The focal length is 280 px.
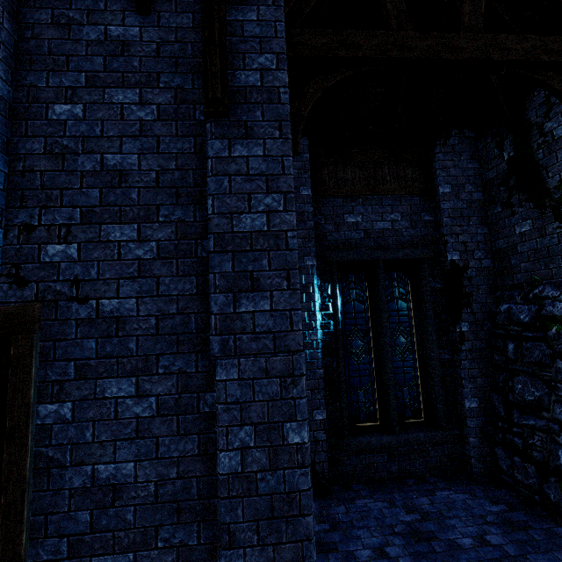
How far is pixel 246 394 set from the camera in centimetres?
243

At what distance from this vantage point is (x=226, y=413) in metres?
2.40

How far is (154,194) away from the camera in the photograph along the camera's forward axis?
289cm

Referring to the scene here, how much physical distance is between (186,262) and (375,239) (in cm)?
456

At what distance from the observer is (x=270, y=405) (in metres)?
2.43

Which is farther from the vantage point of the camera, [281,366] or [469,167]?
[469,167]

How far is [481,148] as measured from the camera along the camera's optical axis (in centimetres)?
631

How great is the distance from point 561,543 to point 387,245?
17.1ft

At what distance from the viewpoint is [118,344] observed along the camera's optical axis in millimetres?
2688

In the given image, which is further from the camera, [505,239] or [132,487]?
[505,239]

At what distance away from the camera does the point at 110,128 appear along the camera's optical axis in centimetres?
295

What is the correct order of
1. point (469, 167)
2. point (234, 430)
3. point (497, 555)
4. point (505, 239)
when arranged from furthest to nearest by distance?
point (469, 167) → point (505, 239) → point (497, 555) → point (234, 430)

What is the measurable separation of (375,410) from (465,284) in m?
3.29

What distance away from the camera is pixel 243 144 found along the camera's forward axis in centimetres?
272

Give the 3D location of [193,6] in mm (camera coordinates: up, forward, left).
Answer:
(3119, 3193, 993)

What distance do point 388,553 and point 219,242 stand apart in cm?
481

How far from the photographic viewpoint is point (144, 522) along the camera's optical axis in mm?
2516

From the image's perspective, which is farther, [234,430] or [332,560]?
[332,560]

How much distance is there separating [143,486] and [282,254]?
246 cm

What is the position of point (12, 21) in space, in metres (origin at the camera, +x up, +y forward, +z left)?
(2.72, 2.95, 2.81)

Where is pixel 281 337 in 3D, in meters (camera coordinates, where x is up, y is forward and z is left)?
(-0.51, 2.52, 0.00)

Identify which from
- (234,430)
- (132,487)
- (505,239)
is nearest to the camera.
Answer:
(234,430)

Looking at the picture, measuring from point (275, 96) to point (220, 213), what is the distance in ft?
4.38
